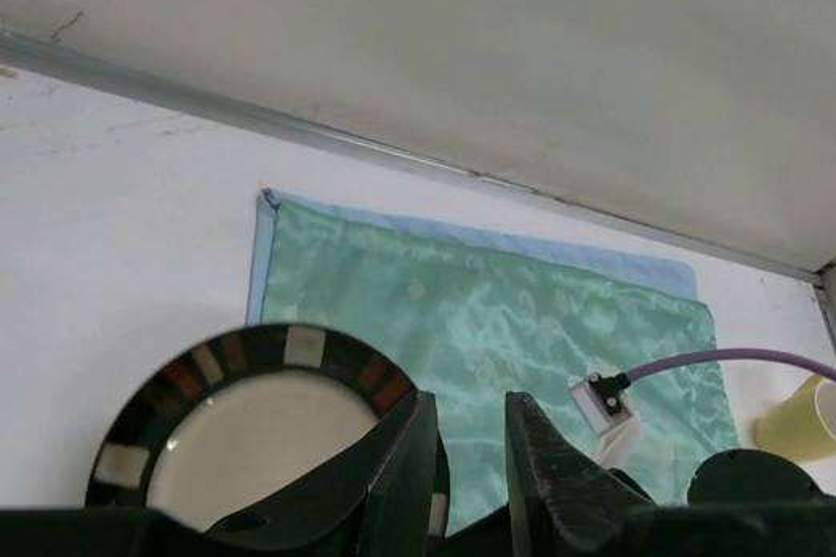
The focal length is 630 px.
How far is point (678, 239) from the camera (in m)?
0.871
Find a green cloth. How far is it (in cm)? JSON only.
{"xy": [481, 324], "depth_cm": 64.6}
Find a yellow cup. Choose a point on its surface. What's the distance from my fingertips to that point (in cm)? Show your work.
Where the fingertips would meet: at (466, 402), depth ≈ 14.9 cm
Yellow cup: at (823, 421), depth ≈ 67.5 cm
Ahead = object depth - fingertip depth = 67.5 - 14.9 = 52.6 cm
Right of the fingertips ≈ 36.6 cm
Down from the fingertips ≈ 7.9 cm
Distance = √(ahead² + right² + down²) = √(52.6² + 36.6² + 7.9²) = 64.6 cm
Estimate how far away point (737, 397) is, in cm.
77.2
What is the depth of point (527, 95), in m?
0.672
